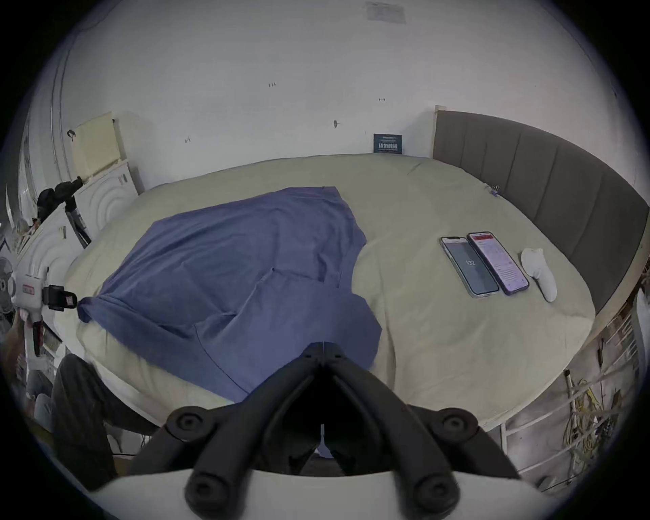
more distant of pixel column 419, row 243 / pixel column 181, row 172: pixel column 181, row 172
pixel column 355, row 94 depth estimate: 0.800 m
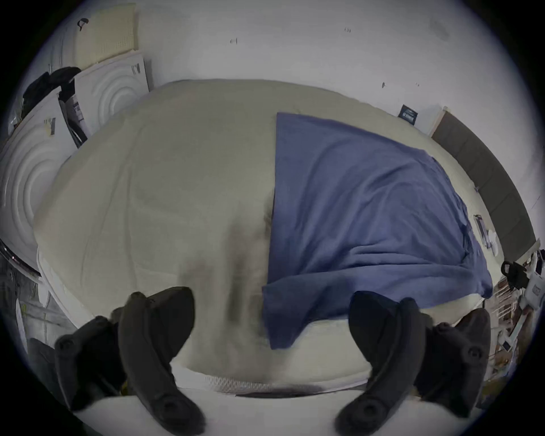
more distant of pixel column 255, row 159 / pixel column 274, row 215: pixel column 255, row 159
pixel column 310, row 200 depth estimate: 0.201 m
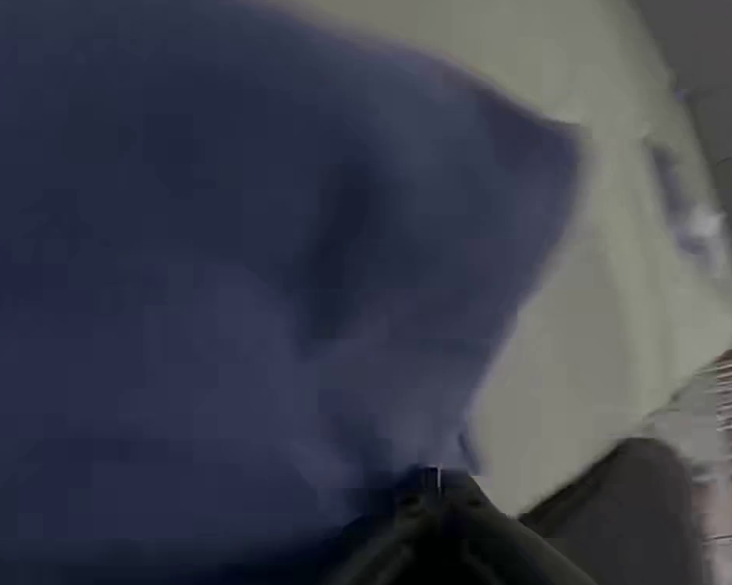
more distant of pixel column 104, row 179 / pixel column 697, row 48: pixel column 697, row 48
pixel column 205, row 289 depth estimate: 0.114 m
